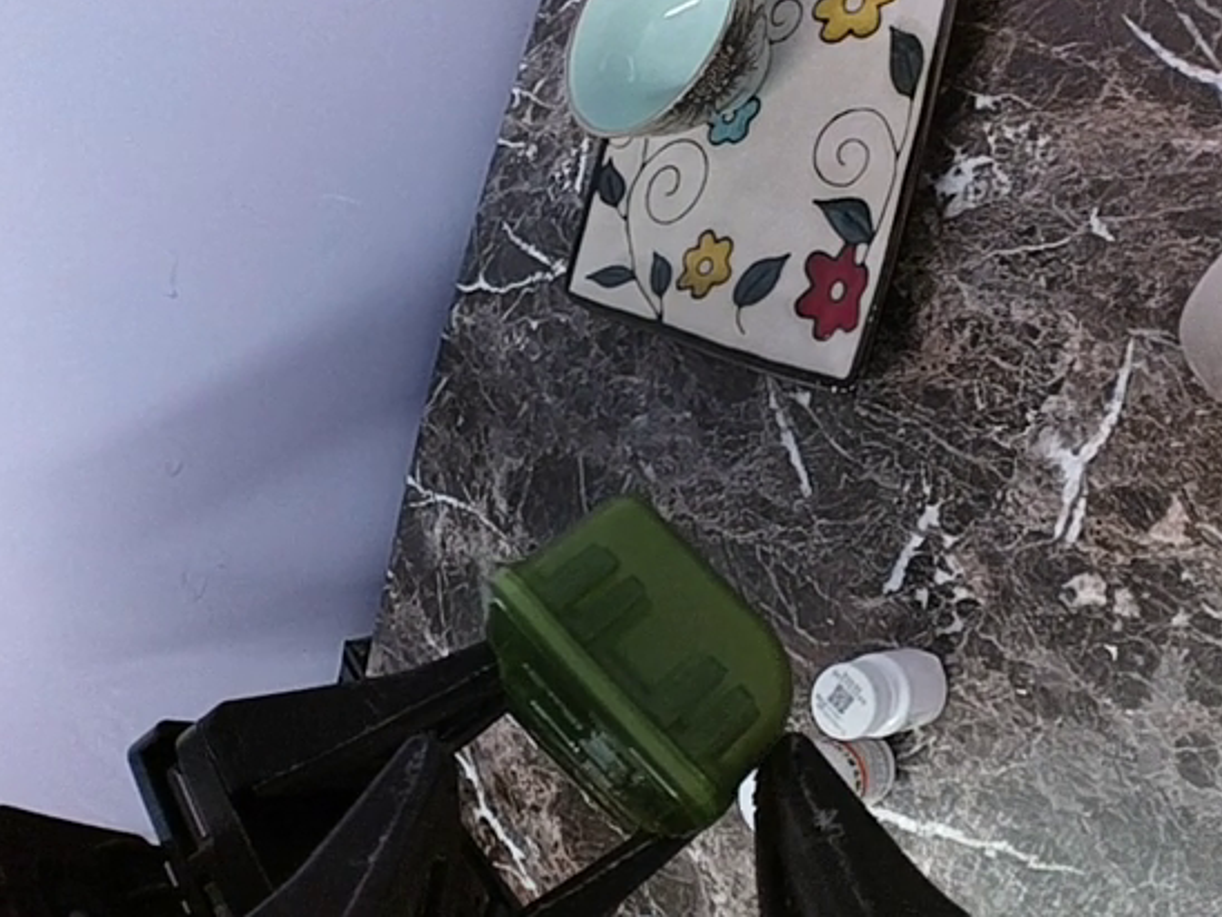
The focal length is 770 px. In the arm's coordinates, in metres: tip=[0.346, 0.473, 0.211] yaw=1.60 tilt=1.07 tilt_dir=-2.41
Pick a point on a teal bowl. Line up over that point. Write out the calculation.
Teal bowl: at (672, 30)
Where the gripper would land: (1061, 643)
Gap right in the image ≈ -0.120 m
Gap up in the image ≈ 0.294 m
Image right, in the arm's axes = (cos(yaw), sin(yaw)) = (cos(1.60), sin(1.60)) = (-0.029, 1.000)
Image up, in the arm's axes = (-sin(yaw), cos(yaw)) = (-1.000, -0.029)
Move = gap right × image right + gap up × image up = -0.120 × (-0.029, 1.000) + 0.294 × (-1.000, -0.029) = (-0.291, -0.129) m
Goal = tip + move = (0.346, 0.473) + (-0.291, -0.129) = (0.055, 0.344) m
Distance to move = √((-0.291)² + (-0.129)²) = 0.318 m
Lined up before moving (within 0.02 m)? 0.318 ≥ 0.02, so no
